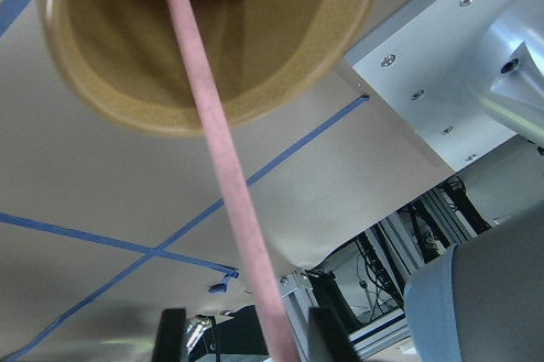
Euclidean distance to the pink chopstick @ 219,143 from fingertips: 0.065 m
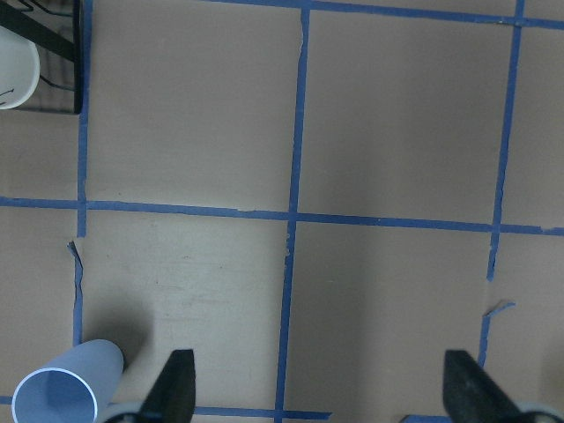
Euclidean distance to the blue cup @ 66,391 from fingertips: 0.403 m
